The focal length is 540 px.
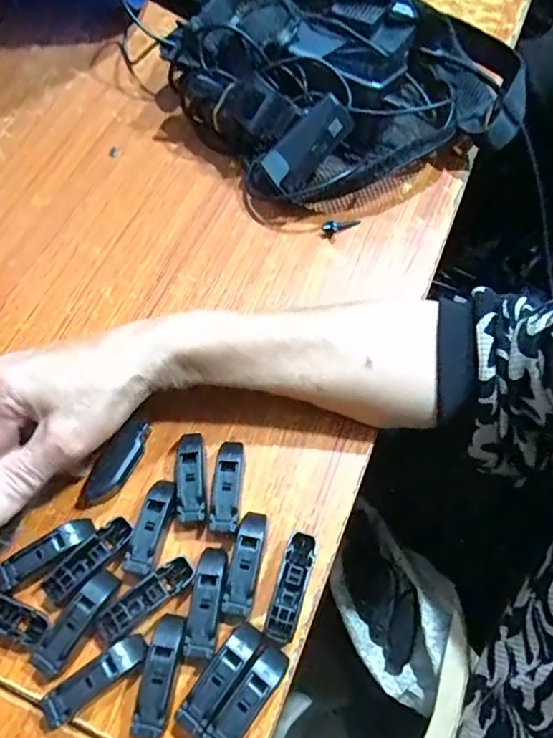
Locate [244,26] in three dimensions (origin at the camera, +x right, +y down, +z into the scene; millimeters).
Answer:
(-24, -260, 411)

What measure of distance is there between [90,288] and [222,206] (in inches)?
4.82

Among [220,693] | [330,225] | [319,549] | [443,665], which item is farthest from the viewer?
[330,225]

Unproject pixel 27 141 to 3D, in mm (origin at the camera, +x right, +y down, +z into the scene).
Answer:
(-221, -202, 480)

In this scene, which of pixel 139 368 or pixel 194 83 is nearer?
pixel 139 368

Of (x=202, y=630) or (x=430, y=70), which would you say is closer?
(x=202, y=630)

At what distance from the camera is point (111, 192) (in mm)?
447

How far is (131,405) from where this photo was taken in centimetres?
29.9

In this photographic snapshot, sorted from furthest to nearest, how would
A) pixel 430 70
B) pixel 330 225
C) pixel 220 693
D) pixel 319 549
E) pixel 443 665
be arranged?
pixel 430 70 > pixel 330 225 > pixel 443 665 > pixel 319 549 > pixel 220 693

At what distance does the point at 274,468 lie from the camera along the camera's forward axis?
33.6cm

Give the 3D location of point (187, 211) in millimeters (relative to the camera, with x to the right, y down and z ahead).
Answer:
(-71, -126, 433)

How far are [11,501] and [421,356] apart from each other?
0.771 ft

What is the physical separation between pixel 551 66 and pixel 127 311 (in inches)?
26.76

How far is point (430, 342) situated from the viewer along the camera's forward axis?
315mm

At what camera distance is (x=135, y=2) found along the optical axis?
0.528 meters

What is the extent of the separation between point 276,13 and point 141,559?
406 mm

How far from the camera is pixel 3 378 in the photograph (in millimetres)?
284

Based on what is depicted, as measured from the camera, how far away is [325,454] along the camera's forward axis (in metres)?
0.338

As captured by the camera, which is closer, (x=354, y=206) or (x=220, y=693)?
(x=220, y=693)

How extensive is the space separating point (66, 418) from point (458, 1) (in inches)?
21.94

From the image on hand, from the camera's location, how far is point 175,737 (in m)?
0.276

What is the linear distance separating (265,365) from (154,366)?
0.206 feet

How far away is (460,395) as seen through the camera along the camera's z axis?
1.019 feet
